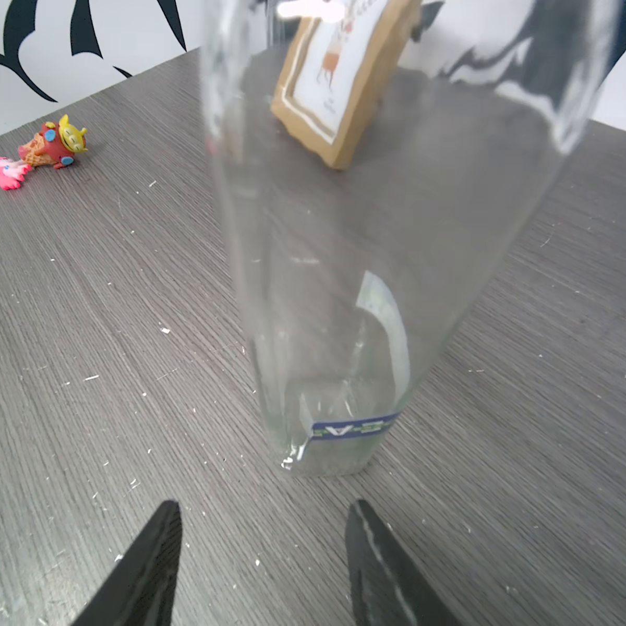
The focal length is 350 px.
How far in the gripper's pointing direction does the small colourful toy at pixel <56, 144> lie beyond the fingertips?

36.2 centimeters

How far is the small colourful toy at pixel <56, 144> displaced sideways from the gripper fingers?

24.3 centimeters left

